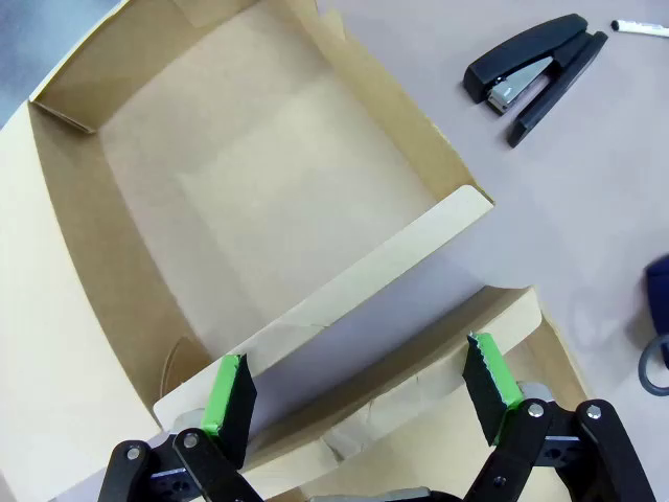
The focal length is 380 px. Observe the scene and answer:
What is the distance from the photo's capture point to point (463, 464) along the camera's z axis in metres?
0.223

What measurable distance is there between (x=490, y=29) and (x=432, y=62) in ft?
0.200

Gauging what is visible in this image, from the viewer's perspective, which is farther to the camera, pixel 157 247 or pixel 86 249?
pixel 157 247

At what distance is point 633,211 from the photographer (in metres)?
0.217

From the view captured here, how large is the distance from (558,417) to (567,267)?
0.544 ft

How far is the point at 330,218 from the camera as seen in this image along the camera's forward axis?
0.243 metres

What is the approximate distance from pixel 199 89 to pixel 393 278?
0.721 feet

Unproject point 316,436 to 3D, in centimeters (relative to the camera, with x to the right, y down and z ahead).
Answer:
(-0.8, 7.7, 15.0)

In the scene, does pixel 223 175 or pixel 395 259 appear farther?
pixel 223 175

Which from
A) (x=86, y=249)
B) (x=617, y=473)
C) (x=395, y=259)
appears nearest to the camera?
(x=617, y=473)

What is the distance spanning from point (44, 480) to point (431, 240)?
0.257 meters

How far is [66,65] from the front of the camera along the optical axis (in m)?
0.190

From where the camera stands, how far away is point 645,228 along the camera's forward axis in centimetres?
21.5

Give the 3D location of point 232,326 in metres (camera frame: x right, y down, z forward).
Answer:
(-0.069, 0.048, 0.248)

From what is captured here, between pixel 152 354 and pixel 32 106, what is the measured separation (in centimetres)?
19.5

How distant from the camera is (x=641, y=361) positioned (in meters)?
0.208

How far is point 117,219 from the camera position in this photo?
0.803ft

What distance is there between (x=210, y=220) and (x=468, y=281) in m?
0.178

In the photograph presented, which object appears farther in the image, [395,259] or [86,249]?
[86,249]

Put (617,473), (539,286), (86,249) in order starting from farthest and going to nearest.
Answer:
(539,286)
(86,249)
(617,473)

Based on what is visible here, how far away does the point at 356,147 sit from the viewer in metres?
0.244

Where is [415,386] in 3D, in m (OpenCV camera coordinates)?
(0.033, 0.052, 0.144)

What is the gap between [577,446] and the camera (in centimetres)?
8.2
